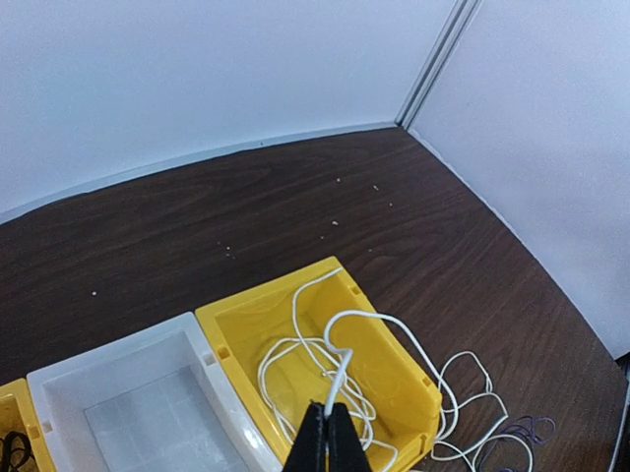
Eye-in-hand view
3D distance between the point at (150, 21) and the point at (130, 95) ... 3 inches
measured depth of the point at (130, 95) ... 12 inches
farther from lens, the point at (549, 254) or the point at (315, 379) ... the point at (549, 254)
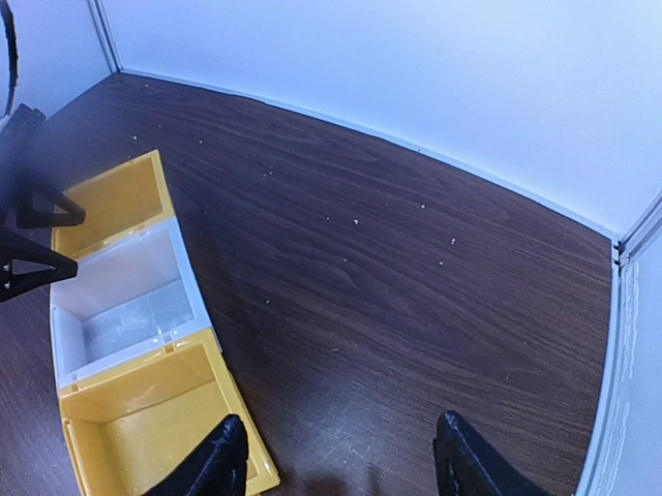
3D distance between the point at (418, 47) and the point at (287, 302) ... 14 inches
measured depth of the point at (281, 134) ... 20 inches
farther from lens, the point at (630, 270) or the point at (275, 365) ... the point at (630, 270)
